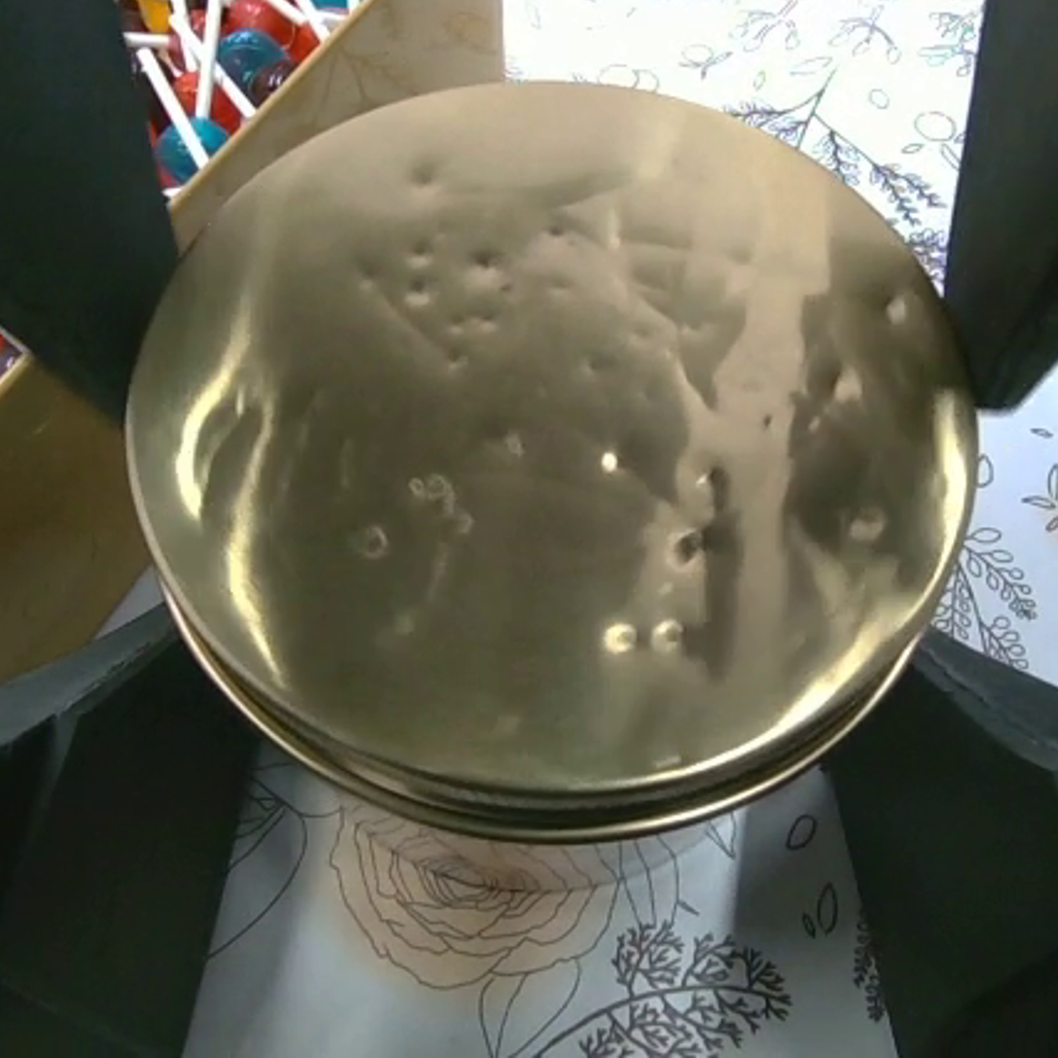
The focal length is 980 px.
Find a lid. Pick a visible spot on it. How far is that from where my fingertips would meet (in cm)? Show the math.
Where the fingertips would meet: at (538, 590), depth ~ 14.9 cm
Lid: at (553, 412), depth ~ 9.0 cm
Ahead = object depth - fingertip depth = 9.0 - 14.9 = -5.9 cm
Right of the fingertips ~ 0.2 cm
Down from the fingertips ~ -2.3 cm
Distance = sqrt(ahead**2 + right**2 + down**2) = sqrt((-5.9)**2 + 0.2**2 + (-2.3)**2) = 6.3 cm
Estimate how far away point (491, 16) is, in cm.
18.8
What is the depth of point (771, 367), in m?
0.092
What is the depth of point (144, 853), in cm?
10.1
